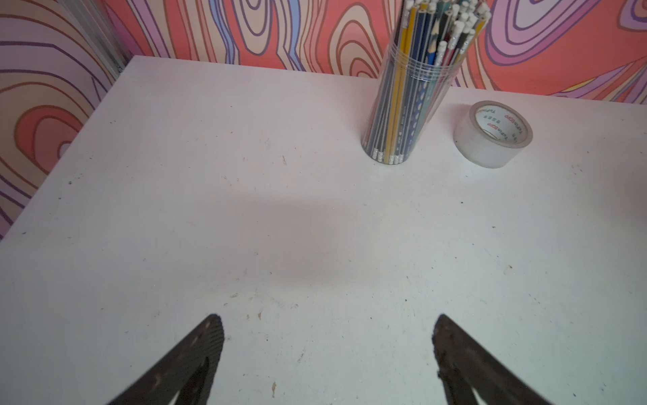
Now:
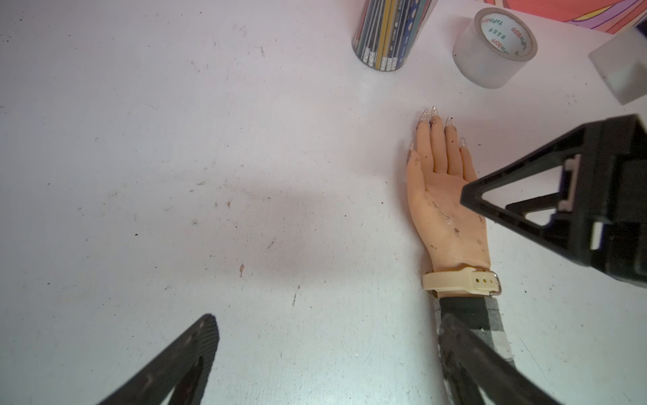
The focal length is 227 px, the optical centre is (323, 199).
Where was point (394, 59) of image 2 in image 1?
[401, 154]
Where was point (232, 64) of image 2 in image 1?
[258, 175]
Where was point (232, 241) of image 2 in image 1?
[264, 355]
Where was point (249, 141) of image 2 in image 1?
[276, 247]
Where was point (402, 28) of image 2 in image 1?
[405, 135]
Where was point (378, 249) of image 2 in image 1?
[408, 354]
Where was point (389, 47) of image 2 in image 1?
[395, 148]
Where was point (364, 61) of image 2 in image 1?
[373, 157]
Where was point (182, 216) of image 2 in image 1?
hidden
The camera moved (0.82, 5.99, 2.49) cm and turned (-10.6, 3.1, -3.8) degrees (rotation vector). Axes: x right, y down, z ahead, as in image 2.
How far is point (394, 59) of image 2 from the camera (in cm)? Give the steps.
In image 1: (401, 154)
Lens distortion: small, but non-square pixels can throw off triangulation
Depth by eye ≈ 30.2 cm
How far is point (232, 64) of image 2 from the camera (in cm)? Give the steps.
In image 1: (258, 175)
Lens distortion: small, but non-square pixels can throw off triangulation
Depth by eye ≈ 28.1 cm
